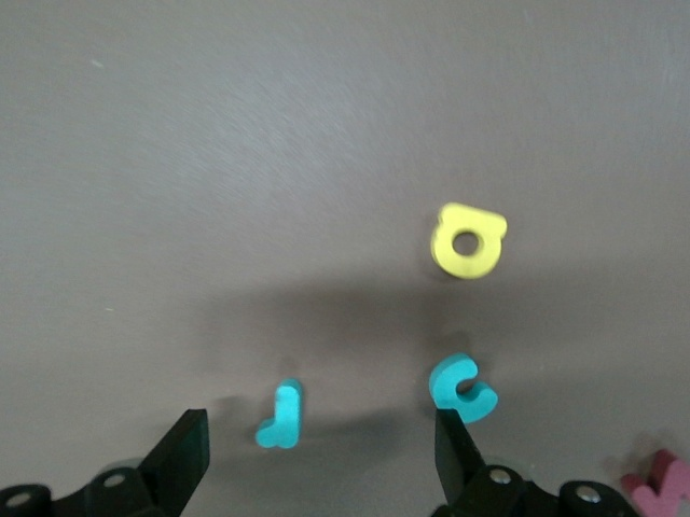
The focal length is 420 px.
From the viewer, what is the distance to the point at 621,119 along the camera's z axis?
154 millimetres

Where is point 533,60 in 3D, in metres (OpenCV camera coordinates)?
(0.068, -0.074, 0.152)

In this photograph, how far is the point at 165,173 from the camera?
15.6cm

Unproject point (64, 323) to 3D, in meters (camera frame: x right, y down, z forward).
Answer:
(-0.111, 0.024, 0.161)

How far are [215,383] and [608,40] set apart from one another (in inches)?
7.73

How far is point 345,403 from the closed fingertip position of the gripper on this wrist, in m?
0.011

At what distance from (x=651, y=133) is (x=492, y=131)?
0.060m

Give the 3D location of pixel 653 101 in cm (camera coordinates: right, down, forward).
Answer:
(11.3, -6.0, 15.3)

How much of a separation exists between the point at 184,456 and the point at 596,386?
0.155 metres

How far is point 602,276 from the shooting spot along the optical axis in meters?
0.161

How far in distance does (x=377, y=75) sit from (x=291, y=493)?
0.548 ft

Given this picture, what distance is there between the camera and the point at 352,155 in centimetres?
15.6

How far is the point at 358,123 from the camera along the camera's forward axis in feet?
0.507

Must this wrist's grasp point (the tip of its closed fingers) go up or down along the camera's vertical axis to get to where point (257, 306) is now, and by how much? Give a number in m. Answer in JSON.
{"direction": "up", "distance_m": 0.046}

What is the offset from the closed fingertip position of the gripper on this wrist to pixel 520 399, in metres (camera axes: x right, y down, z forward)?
(0.079, -0.008, 0.001)

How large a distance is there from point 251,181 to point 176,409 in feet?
0.311

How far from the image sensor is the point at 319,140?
15.5cm

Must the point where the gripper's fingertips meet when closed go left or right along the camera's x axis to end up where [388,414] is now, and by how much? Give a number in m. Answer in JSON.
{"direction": "right", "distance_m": 0.026}

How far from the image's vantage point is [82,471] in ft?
0.547

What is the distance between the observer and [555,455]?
16.7 cm

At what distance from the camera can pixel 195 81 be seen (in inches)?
6.02

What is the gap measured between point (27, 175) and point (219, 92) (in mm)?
79
